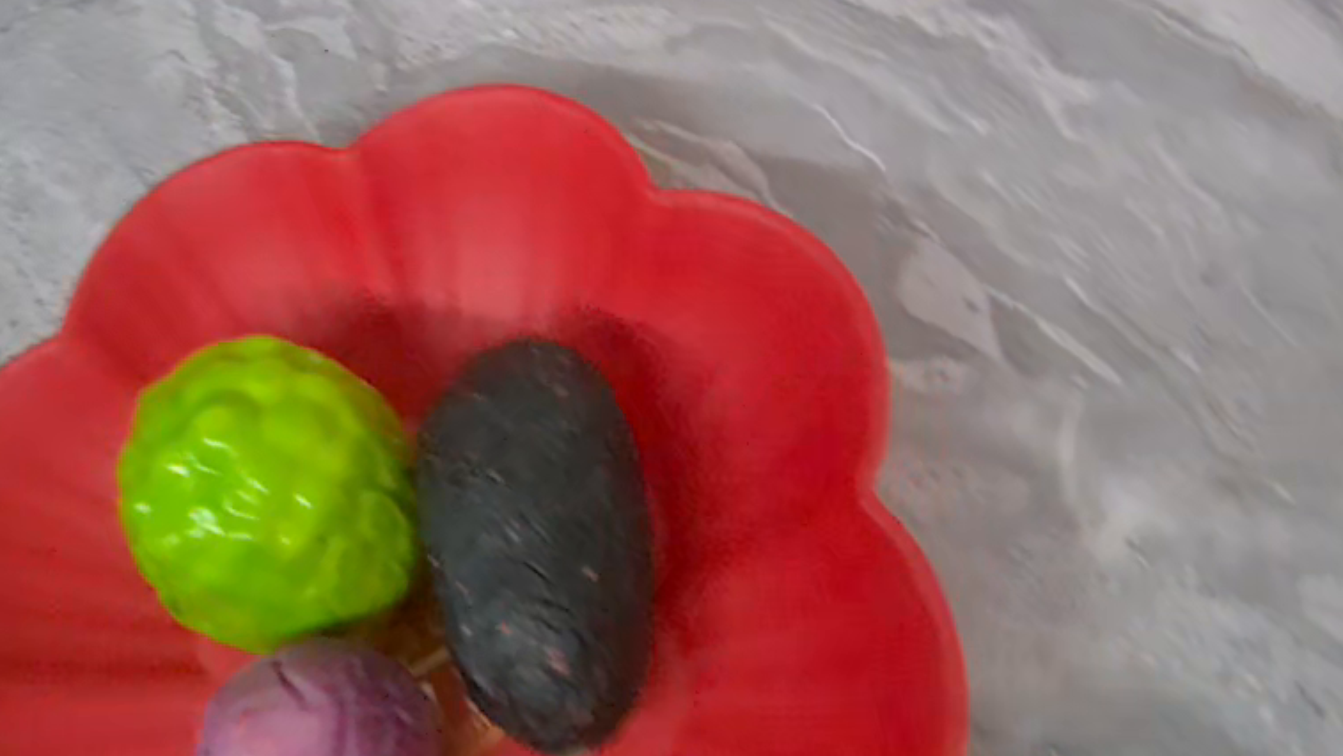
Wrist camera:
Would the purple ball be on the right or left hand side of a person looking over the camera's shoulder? left
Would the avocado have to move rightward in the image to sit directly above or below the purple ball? no
